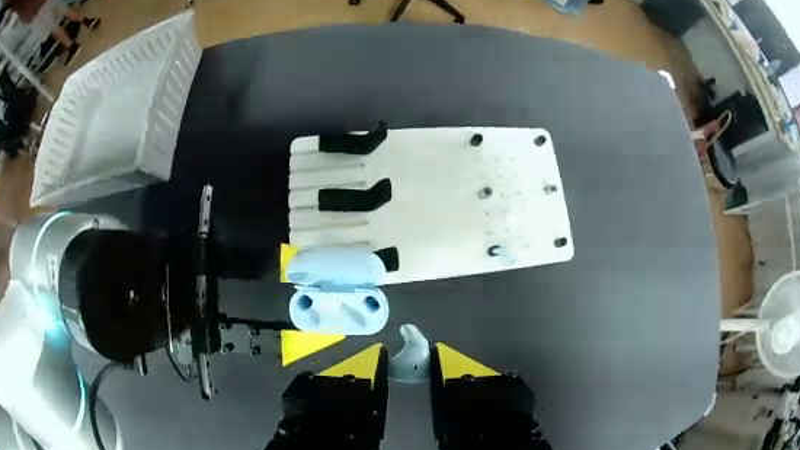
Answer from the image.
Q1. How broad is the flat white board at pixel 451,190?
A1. around 15.9cm

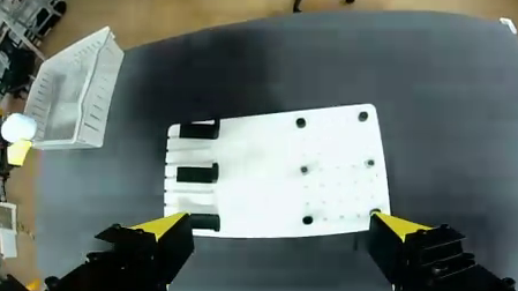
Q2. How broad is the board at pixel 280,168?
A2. around 15.8cm

